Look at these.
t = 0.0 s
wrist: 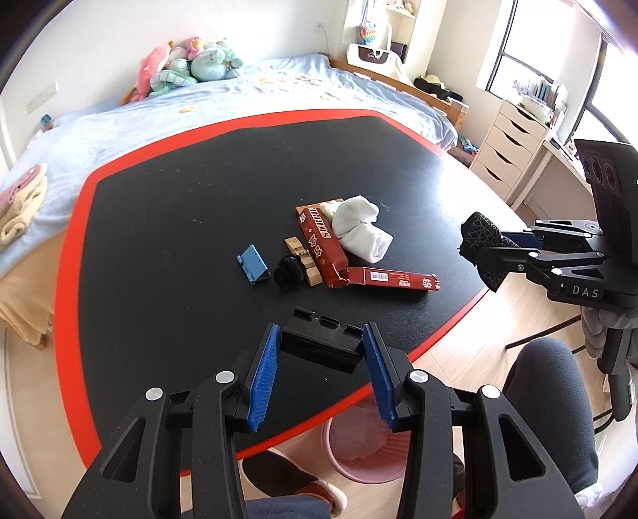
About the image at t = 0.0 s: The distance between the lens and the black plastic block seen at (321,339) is 4.4 in.
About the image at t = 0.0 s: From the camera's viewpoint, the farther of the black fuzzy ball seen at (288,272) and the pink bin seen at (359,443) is the pink bin.
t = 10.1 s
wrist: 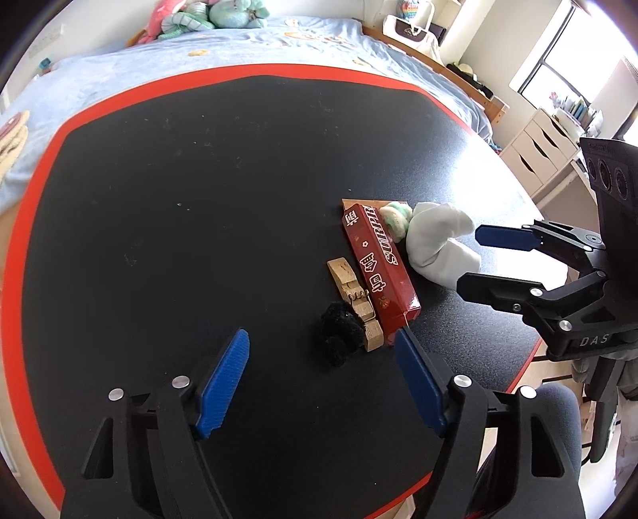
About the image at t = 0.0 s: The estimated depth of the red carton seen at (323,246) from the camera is 9.0 in.
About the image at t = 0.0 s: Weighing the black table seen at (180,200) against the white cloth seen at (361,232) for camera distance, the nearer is the white cloth.
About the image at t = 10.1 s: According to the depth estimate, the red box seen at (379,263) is 5.8 in from the camera.
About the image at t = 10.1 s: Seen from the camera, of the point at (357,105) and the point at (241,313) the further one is the point at (357,105).
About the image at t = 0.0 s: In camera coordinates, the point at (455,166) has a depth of 16.8 in.
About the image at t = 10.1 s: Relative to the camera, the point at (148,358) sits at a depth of 4.0 in.
